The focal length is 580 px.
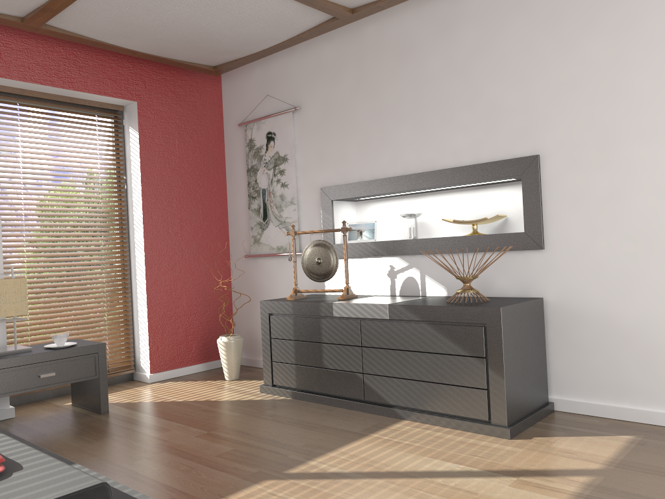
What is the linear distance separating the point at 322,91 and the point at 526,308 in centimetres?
217

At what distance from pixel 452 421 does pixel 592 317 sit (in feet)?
2.95

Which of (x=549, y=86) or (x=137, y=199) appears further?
(x=137, y=199)

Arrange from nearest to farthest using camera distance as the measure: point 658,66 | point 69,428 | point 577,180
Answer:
point 658,66 → point 577,180 → point 69,428

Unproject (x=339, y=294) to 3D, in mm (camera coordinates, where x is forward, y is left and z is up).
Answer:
(4089, -48, -320)

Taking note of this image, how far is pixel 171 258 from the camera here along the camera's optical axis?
4476 millimetres

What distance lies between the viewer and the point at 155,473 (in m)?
2.45

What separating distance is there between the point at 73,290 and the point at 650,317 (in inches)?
142

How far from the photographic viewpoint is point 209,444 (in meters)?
2.79

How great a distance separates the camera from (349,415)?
3171mm

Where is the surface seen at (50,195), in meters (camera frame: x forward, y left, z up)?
(3.98, 1.95, 0.37)

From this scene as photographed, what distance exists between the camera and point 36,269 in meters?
3.91

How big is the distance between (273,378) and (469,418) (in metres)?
1.39

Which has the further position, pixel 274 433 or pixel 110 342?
pixel 110 342

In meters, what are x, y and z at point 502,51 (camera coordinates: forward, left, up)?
(3.22, -0.95, 1.11)

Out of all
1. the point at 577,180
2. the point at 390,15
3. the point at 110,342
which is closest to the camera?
the point at 577,180

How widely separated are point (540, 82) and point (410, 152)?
88 centimetres

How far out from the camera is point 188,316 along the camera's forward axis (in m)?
4.56

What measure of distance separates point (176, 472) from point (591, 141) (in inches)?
99.3

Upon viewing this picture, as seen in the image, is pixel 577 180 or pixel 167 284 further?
pixel 167 284

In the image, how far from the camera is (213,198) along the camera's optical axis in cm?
480

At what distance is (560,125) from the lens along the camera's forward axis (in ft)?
9.93

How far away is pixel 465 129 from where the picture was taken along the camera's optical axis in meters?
3.39
